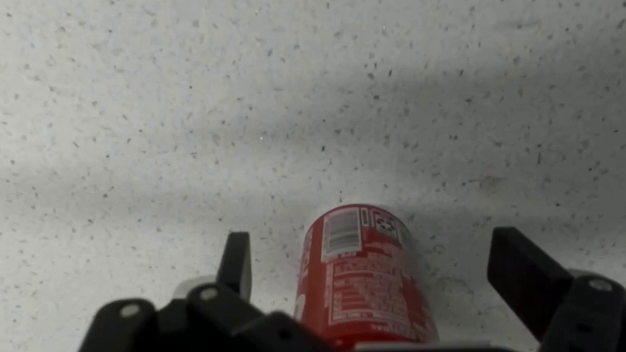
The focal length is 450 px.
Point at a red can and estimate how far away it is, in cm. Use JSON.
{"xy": [362, 305], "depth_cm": 15.5}
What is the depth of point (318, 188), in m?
0.225
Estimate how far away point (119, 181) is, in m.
0.236
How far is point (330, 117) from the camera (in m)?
0.208
